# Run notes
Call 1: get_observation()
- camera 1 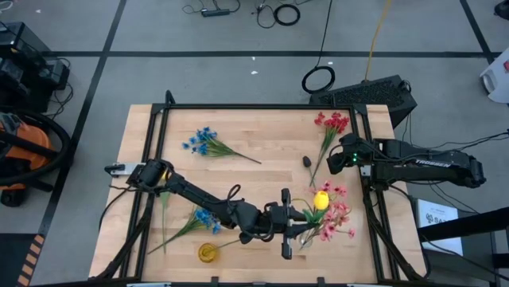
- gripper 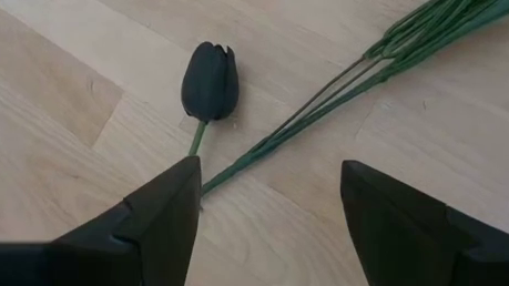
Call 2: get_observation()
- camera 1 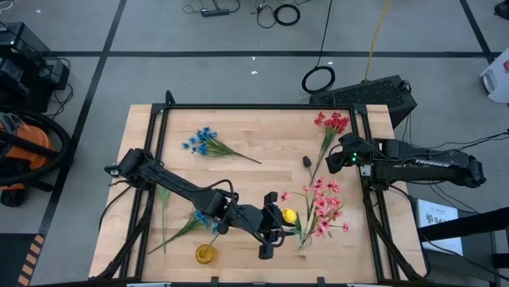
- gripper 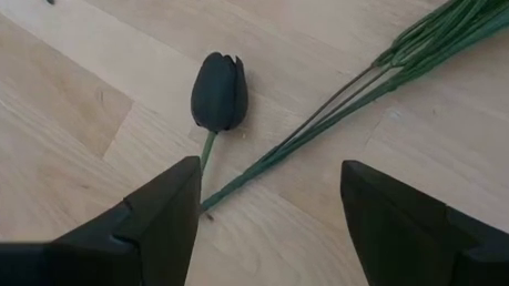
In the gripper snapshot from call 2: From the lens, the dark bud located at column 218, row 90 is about twenty-one centimetres away.
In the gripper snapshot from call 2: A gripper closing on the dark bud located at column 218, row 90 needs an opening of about three centimetres.
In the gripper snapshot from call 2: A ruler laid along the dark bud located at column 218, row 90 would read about five centimetres.
